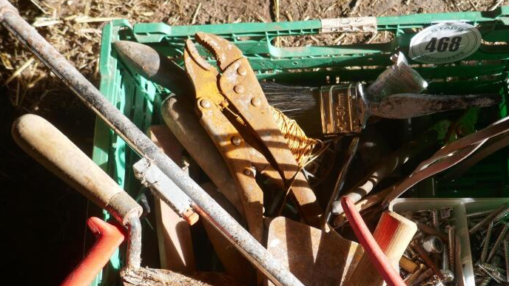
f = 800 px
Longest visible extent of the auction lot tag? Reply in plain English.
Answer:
The longest visible dimension of the auction lot tag is 2.4 inches.
